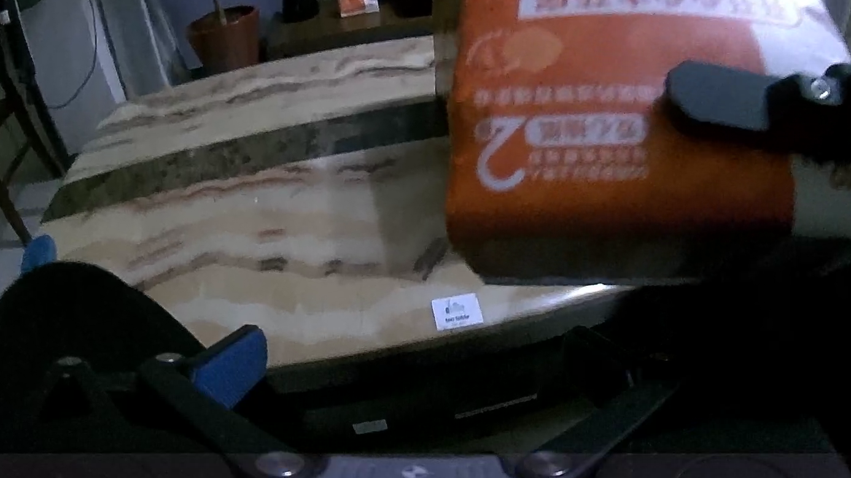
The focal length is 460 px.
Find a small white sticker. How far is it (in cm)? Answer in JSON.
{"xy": [457, 312], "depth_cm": 41.5}
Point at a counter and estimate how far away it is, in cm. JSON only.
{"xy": [279, 194], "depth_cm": 55.5}
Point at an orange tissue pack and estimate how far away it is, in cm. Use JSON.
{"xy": [604, 132], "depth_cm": 9.9}
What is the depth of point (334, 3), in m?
1.556
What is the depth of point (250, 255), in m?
0.481
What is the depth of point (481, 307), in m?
0.418
